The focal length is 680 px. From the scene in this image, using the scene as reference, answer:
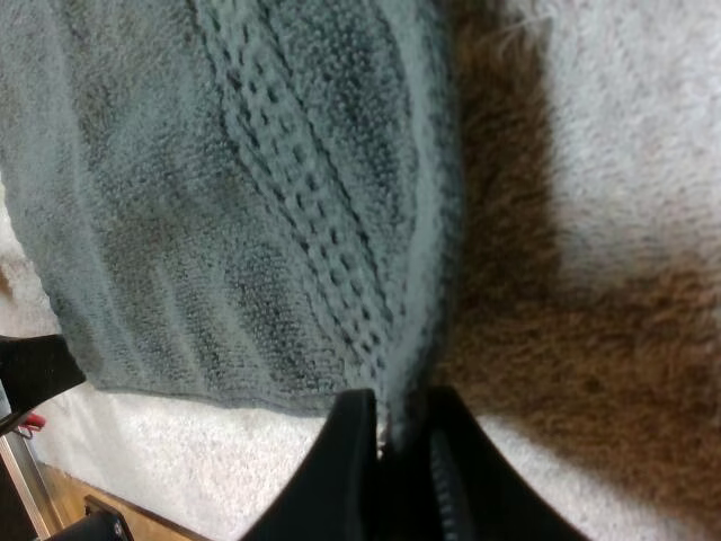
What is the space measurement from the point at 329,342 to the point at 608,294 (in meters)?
0.065

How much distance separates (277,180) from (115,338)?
0.150 m

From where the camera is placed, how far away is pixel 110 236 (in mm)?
220

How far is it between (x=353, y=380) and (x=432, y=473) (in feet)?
0.199

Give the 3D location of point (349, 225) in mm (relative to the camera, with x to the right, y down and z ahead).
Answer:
(-4, -11, 131)

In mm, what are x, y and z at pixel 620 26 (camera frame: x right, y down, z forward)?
(32, -33, 89)

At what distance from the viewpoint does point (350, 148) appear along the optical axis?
0.402 feet

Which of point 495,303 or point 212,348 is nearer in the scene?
point 495,303

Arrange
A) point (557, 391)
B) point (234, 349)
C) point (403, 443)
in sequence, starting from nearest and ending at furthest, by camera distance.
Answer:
point (403, 443) < point (557, 391) < point (234, 349)

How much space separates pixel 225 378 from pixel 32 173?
127 mm

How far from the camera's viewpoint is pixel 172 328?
21.7cm

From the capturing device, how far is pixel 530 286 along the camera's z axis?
11.5 centimetres

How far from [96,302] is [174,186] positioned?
0.362 feet

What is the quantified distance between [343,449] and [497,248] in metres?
0.050

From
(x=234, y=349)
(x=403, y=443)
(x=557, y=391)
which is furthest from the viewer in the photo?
(x=234, y=349)

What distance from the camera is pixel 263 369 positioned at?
7.04 inches

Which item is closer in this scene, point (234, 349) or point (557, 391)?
point (557, 391)

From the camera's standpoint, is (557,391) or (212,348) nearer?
(557,391)

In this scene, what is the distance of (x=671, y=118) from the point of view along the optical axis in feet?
0.291

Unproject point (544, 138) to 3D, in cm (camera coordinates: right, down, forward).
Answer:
(2.6, -2.1, 10.3)

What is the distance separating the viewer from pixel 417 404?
0.102 meters

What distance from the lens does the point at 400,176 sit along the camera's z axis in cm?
11.7

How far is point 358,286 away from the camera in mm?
135
